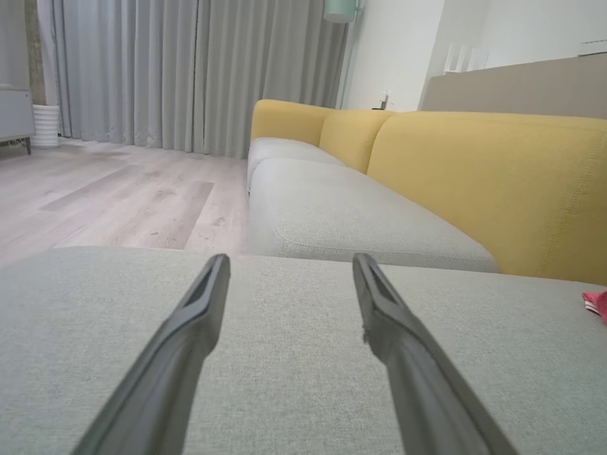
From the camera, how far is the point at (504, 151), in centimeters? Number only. 81.7
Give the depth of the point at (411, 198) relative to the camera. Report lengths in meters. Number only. 1.223
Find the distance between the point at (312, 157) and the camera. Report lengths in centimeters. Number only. 183.5
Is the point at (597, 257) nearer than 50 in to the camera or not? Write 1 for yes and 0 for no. 1
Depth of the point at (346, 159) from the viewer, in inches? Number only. 77.6
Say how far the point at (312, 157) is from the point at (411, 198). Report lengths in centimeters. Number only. 77.5
